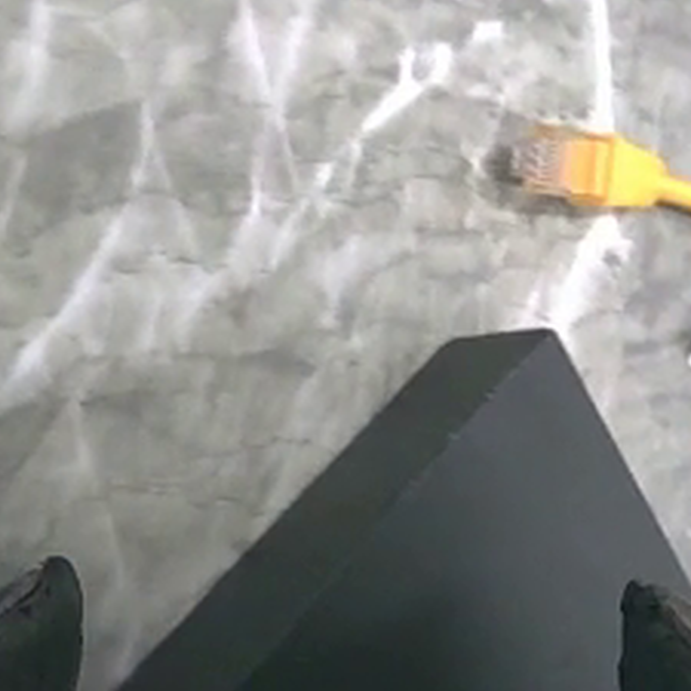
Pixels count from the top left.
The physical width of the yellow plug at (600, 173) comes out to 1.3 cm.
Along the camera's viewing axis, the yellow plug at (600, 173) is 22.0 cm out.
